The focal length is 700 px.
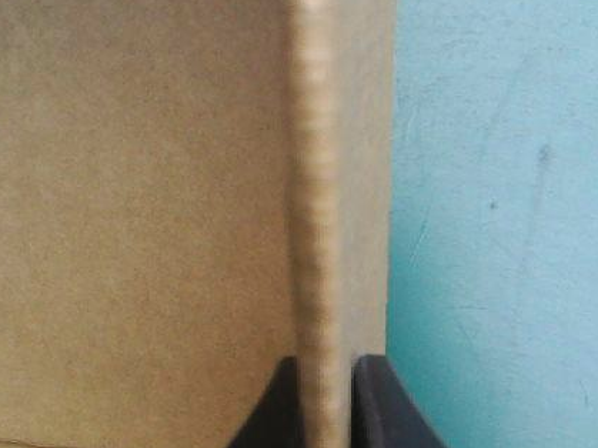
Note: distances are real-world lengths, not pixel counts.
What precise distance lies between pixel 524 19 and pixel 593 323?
164mm

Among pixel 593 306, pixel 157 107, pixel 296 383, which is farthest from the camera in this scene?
pixel 593 306

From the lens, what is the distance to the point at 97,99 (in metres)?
0.171

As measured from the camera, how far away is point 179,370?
188 mm

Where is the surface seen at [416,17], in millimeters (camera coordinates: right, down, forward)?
(65, -114, 388)

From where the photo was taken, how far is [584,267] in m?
0.347

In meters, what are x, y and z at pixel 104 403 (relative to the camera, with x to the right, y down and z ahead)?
(-0.053, 0.049, 0.196)

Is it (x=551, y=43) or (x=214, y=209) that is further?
(x=551, y=43)

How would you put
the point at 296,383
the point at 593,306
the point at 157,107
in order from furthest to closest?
the point at 593,306 → the point at 157,107 → the point at 296,383

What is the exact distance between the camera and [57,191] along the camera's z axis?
7.07 inches

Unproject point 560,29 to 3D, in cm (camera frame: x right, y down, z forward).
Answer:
(13.8, -10.3, 37.0)

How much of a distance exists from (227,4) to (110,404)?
0.111 meters

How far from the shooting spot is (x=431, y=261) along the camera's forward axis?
36.3 cm

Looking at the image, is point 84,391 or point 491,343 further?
point 491,343

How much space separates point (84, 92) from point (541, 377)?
0.263 meters

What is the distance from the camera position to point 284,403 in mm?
100

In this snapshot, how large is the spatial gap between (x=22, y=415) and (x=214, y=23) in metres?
0.123

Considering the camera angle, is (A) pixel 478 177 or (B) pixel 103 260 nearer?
(B) pixel 103 260

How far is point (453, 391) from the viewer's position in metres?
0.349

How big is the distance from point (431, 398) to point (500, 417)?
0.111 feet

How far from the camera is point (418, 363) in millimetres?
355

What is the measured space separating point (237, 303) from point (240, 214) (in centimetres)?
2.3

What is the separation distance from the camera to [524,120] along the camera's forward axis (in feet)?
1.201
